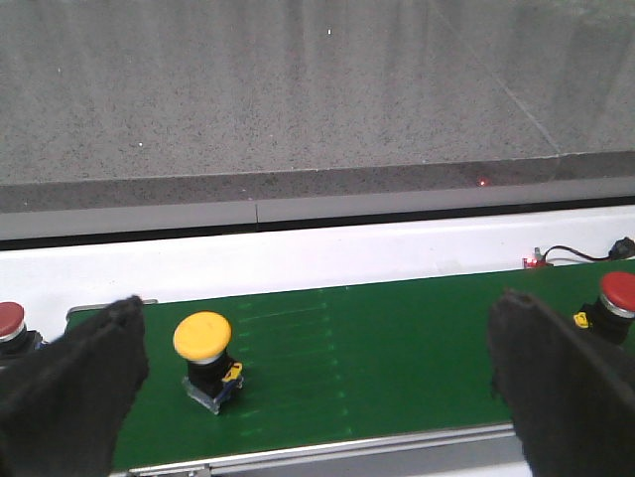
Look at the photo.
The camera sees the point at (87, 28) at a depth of 35 in.
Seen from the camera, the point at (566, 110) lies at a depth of 26 in.
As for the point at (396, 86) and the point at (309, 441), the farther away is the point at (396, 86).
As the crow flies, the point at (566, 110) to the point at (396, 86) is 9 in.
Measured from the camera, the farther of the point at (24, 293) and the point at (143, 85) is the point at (143, 85).
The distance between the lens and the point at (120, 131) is 24 in.
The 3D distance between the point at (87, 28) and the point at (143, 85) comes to 11 in.
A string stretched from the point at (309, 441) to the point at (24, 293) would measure 15 in.
